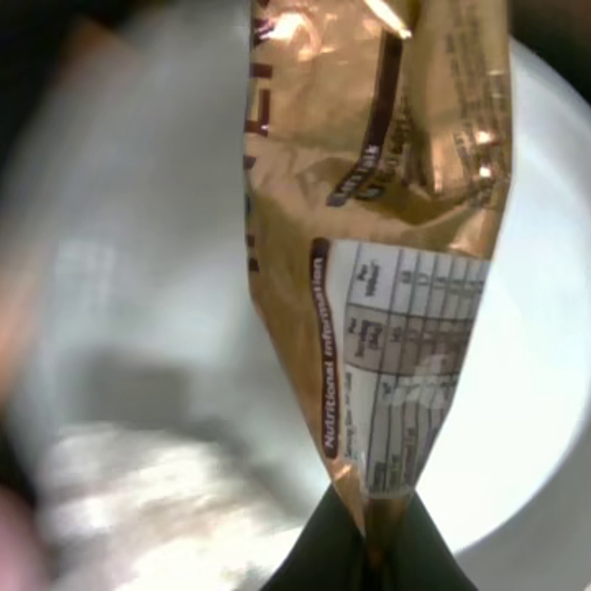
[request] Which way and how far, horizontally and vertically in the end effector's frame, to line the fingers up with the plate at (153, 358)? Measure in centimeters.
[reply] The alignment correction needed for the plate at (153, 358) in the gripper's frame is 7 cm left and 2 cm down.
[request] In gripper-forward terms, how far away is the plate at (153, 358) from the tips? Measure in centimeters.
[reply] In the gripper's forward direction, the gap from the tips to the plate at (153, 358) measures 8 cm.
